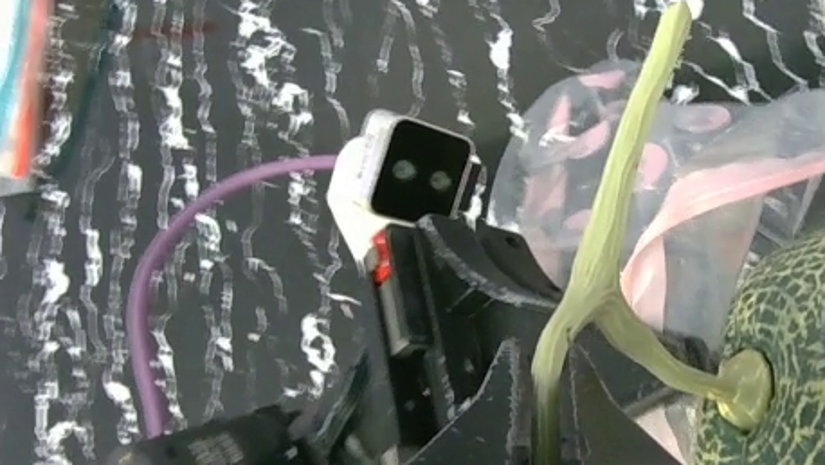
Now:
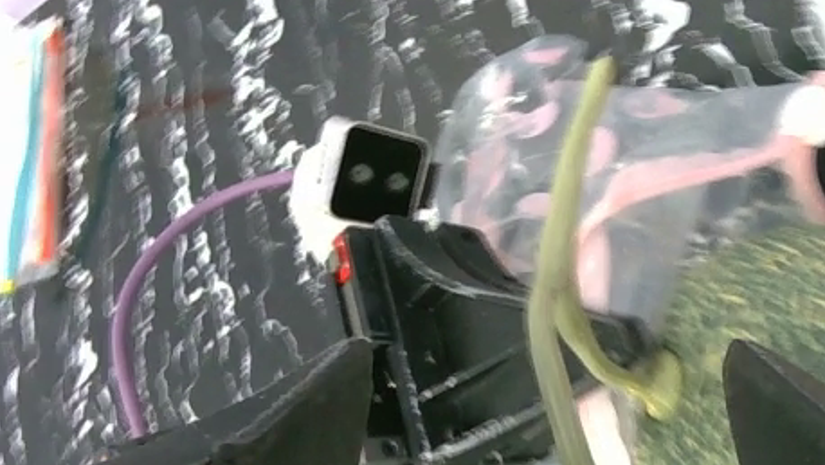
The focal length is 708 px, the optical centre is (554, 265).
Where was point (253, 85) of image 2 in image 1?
[257, 24]
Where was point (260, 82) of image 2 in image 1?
[265, 21]
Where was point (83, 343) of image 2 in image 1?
[54, 264]
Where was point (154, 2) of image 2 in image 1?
out of view
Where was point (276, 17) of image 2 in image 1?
out of view
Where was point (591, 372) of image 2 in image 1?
moved
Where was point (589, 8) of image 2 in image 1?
out of view
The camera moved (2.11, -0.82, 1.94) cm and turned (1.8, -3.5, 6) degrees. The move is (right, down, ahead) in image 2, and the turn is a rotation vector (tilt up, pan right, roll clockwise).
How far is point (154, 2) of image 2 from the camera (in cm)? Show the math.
Match in image 1: out of view, so can't triangulate
Depth ~ 67.5 cm
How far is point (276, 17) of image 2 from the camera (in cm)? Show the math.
Match in image 1: out of view, so can't triangulate
Depth ~ 59.0 cm
